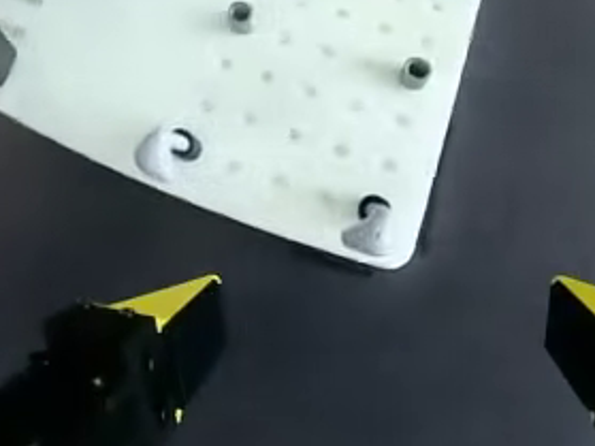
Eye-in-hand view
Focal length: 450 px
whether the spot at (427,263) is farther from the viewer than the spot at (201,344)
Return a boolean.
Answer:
True
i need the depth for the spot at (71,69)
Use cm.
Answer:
19.2 cm
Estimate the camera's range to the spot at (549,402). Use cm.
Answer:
17.2 cm
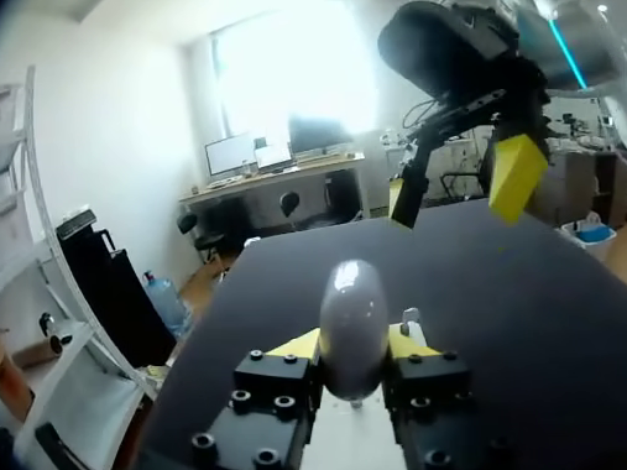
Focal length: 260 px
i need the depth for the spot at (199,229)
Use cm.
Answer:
253.5 cm
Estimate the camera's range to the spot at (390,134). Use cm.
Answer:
211.9 cm
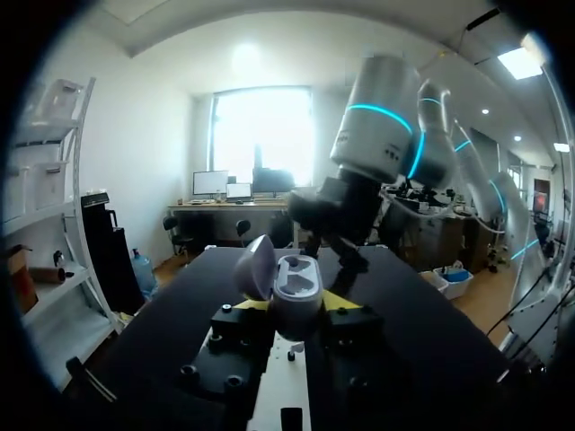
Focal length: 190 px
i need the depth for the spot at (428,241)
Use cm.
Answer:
152.7 cm
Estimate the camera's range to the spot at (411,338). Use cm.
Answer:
22.5 cm
